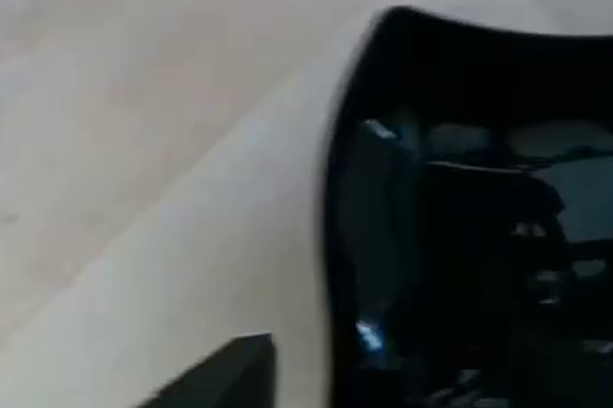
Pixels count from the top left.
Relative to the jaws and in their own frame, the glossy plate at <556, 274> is 29 millimetres to the right, 16 millimetres up and 6 millimetres back.
